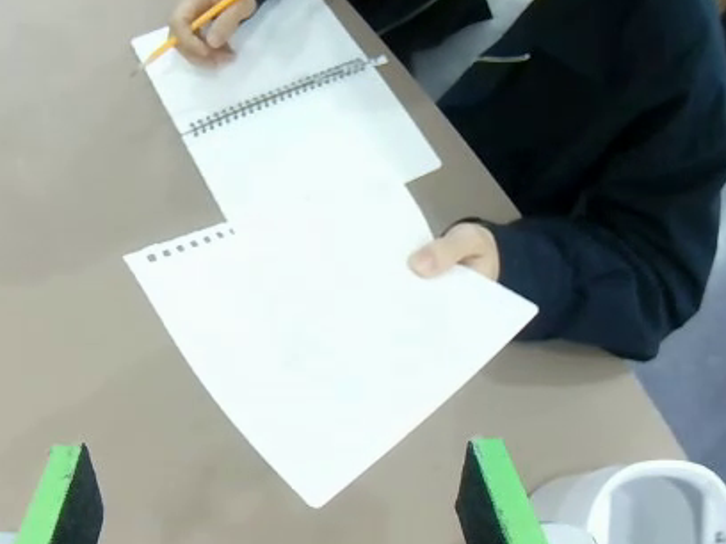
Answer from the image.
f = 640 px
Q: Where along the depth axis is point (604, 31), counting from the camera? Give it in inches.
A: About 19.5 in.
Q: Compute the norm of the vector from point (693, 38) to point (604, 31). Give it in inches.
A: About 3.1 in.
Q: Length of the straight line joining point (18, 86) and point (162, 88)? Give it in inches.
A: About 6.2 in.
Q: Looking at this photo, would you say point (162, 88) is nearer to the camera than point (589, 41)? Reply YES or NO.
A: NO.
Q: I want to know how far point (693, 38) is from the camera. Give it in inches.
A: About 17.4 in.
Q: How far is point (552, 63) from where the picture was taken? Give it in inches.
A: About 21.7 in.
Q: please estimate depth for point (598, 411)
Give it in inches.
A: About 21.4 in.
